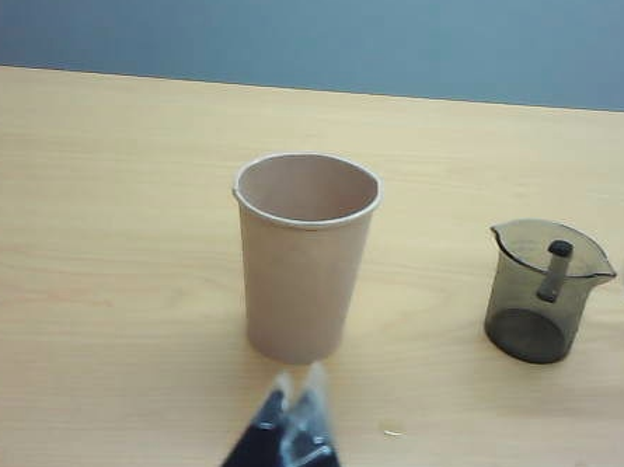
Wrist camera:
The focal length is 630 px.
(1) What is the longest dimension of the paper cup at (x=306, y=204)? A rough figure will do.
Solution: 0.11m
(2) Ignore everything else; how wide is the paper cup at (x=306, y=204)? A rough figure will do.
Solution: 0.06m
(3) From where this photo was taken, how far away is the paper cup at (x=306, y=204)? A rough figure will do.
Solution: 0.35m
